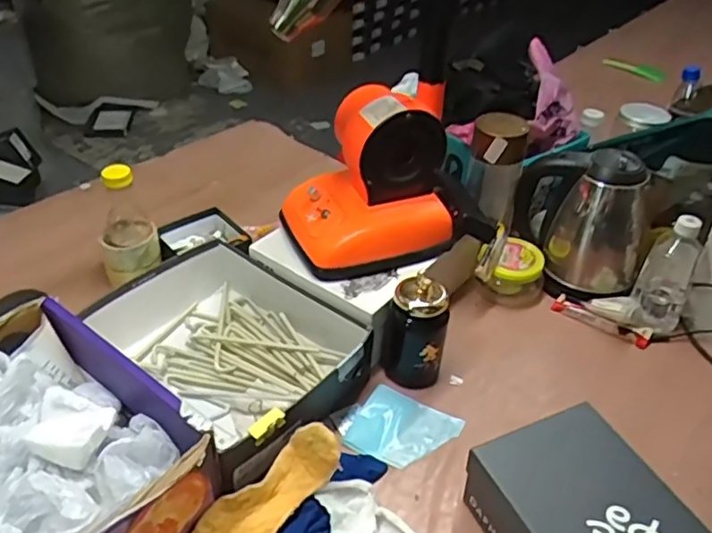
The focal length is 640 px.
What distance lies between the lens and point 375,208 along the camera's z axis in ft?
2.825

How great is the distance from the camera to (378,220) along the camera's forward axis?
0.863 m

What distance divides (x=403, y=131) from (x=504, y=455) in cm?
39.9

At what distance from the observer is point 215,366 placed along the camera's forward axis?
0.853 metres

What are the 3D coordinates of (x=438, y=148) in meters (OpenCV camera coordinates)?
(0.107, -0.154, 0.825)

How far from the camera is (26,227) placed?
108.4 cm

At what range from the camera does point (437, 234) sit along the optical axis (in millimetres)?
894

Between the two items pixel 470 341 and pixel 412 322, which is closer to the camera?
pixel 412 322

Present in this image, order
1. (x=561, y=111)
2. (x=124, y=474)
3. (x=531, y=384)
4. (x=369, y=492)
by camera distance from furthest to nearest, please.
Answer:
1. (x=561, y=111)
2. (x=531, y=384)
3. (x=369, y=492)
4. (x=124, y=474)

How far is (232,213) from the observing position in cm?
131.7

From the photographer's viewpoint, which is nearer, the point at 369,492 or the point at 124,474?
the point at 124,474

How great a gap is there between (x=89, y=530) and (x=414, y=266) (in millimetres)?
504

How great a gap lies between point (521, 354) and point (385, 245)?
262 mm

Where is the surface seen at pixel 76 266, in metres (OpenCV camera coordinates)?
(-0.459, 0.001, 1.043)

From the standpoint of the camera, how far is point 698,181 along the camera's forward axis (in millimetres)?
1010

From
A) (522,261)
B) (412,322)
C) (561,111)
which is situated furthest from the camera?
(561,111)

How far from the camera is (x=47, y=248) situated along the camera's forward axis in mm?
1034

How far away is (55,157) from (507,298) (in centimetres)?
205.5

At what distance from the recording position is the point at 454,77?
1185mm

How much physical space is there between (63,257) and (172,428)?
520mm

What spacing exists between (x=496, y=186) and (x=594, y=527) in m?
0.608

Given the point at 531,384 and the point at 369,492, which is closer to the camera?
the point at 369,492

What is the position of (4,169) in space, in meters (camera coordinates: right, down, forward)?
(-1.216, -0.336, 2.202)
